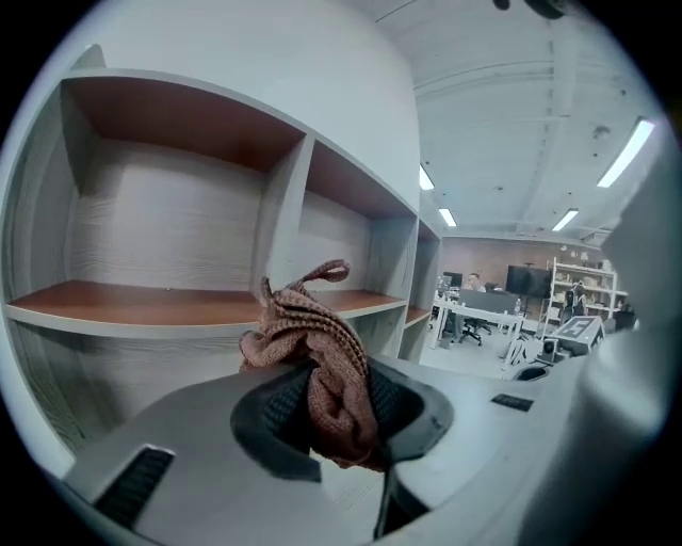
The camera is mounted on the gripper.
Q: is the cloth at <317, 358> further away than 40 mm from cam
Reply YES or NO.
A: YES
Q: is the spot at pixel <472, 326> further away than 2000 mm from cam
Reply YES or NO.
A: YES
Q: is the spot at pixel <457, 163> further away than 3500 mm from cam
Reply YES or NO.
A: NO
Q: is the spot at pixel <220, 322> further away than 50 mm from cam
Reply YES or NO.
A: YES
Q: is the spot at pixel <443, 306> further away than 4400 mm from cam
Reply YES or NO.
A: NO
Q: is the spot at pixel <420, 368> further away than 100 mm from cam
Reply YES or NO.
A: NO
